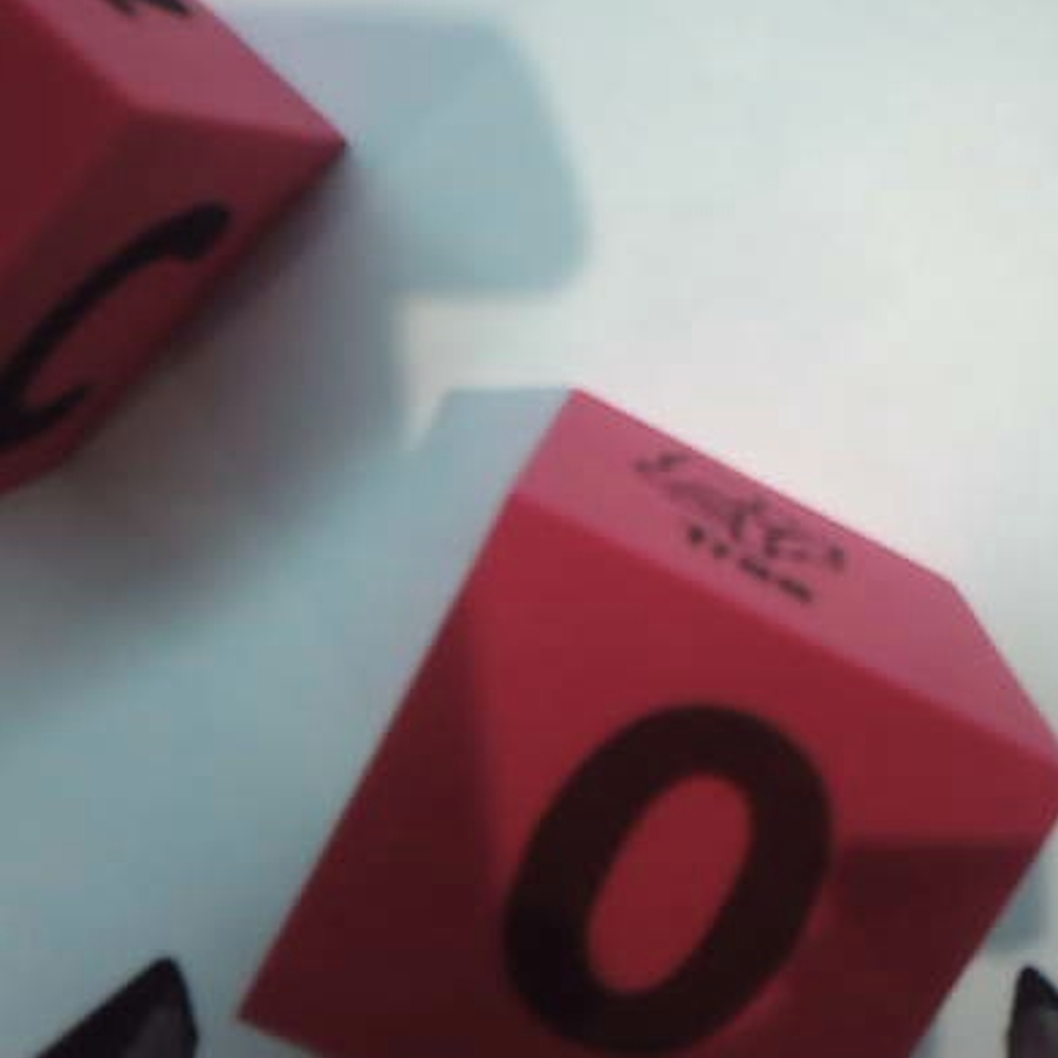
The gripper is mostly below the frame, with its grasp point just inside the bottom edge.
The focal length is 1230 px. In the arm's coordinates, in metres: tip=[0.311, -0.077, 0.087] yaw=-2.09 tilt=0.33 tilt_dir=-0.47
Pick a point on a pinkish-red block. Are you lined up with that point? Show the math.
Pinkish-red block: pixel (668, 815)
Going straight down, the gripper lands at: (601, 978)
Gap right in the picture ~ 0.005 m
Gap up in the picture ~ 0.014 m
Picture right, in the arm's axes = (cos(yaw), sin(yaw)) = (cos(-2.09), sin(-2.09)) = (-0.496, -0.868)
Picture up, in the arm's axes = (-sin(yaw), cos(yaw)) = (0.868, -0.496)
Move = gap right * picture right + gap up * picture up = 0.005 * (-0.496, -0.868) + 0.014 * (0.868, -0.496) = (0.010, -0.011) m
Goal = tip + move = (0.311, -0.077) + (0.010, -0.011) = (0.321, -0.088) m
Length of the move = sqrt(0.010**2 + (-0.011)**2) = 0.015 m
Lined up (within 0.02 m)? 0.015 < 0.02, so yes
